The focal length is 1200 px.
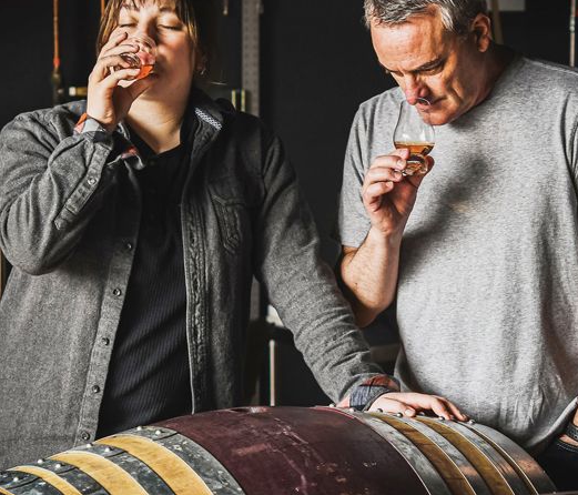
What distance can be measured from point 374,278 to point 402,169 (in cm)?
25

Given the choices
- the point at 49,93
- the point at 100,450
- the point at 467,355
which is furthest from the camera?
the point at 49,93

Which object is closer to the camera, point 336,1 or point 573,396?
point 573,396

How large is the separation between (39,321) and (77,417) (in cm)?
17

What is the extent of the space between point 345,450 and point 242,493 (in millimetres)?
182

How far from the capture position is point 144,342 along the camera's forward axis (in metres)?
1.93

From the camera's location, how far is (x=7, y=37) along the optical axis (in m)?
4.15

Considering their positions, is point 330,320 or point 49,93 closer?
point 330,320

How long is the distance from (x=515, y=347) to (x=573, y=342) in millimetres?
113

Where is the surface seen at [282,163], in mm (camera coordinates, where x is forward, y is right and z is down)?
(2158, -12, -151)

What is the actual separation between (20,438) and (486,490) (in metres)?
0.74

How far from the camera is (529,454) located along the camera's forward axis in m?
1.93

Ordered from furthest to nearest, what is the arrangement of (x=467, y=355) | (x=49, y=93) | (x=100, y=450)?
(x=49, y=93)
(x=467, y=355)
(x=100, y=450)

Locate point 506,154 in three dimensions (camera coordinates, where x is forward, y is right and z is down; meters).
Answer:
(1.97, 0.36, -0.15)

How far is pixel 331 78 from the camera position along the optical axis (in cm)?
481

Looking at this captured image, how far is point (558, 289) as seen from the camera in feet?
6.43

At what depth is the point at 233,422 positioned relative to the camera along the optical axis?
173 cm

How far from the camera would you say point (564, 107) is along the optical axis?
1950 mm

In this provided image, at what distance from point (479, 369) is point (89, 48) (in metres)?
2.68

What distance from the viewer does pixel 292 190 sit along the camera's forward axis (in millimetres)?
2148

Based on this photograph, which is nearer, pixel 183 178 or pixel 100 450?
pixel 100 450

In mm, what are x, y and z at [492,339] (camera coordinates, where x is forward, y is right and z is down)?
(1938, 328, 148)

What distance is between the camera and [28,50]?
165 inches
